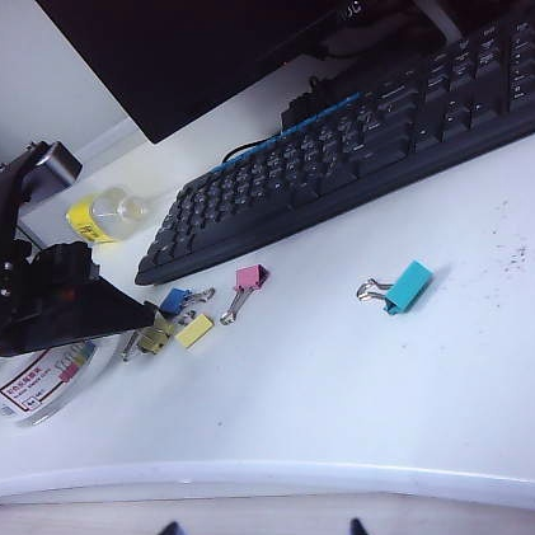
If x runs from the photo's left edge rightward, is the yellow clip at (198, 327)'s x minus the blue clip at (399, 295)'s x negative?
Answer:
yes
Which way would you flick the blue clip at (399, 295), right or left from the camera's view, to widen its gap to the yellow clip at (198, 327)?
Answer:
right
